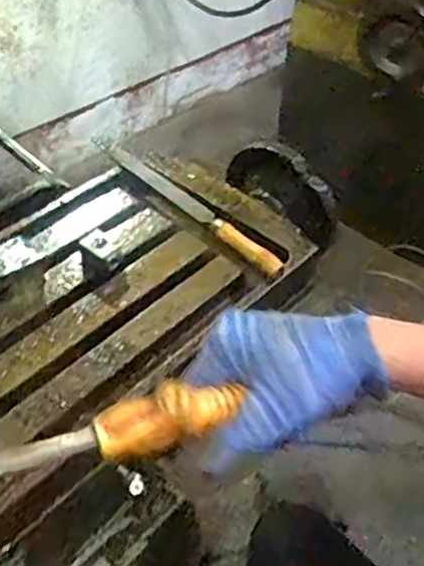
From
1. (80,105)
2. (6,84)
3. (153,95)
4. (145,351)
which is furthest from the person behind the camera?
(153,95)

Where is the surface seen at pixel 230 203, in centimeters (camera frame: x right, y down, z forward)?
(1.8, -8.3, 67.9)

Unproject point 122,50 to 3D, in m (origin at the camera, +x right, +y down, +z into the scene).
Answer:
(-0.293, -0.761, 2.103)

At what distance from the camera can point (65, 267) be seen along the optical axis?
1.980 feet

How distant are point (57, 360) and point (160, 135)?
5.512ft

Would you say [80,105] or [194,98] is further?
[194,98]

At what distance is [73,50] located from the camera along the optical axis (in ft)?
6.313

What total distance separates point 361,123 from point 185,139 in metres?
0.571

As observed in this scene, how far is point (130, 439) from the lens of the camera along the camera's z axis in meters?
0.333

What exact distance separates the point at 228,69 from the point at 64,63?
30.70 inches

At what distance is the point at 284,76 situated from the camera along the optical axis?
1976mm

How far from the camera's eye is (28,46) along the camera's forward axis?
5.788 feet

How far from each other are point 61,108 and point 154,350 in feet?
5.373

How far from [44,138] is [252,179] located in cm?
144.3

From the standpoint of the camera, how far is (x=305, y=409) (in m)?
0.352

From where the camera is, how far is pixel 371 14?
1227 mm

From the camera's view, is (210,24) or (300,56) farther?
(210,24)

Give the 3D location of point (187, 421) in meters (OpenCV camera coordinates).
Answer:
(-0.012, 0.068, 0.339)

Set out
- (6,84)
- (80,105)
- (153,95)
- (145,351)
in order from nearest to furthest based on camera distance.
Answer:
(145,351) < (6,84) < (80,105) < (153,95)

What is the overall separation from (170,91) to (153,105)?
0.079m

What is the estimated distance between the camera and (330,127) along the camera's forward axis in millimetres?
2060

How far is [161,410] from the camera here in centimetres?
33.4

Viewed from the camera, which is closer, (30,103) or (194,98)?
(30,103)
